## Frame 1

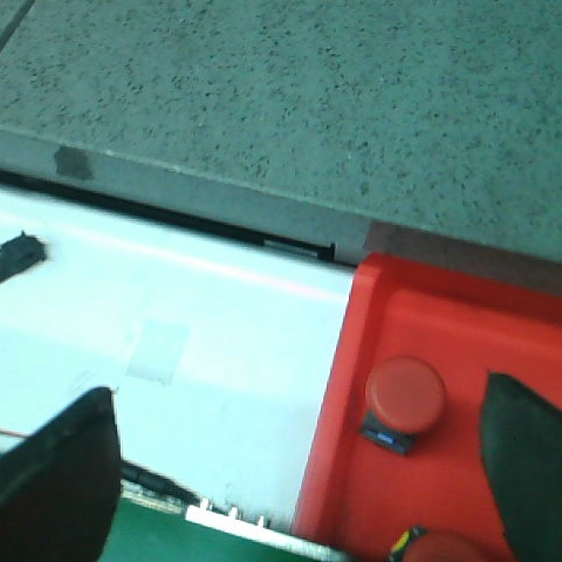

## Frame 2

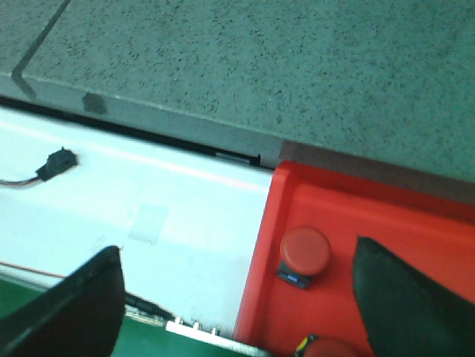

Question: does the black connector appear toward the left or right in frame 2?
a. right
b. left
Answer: b

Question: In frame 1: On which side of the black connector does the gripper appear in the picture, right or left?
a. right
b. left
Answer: a

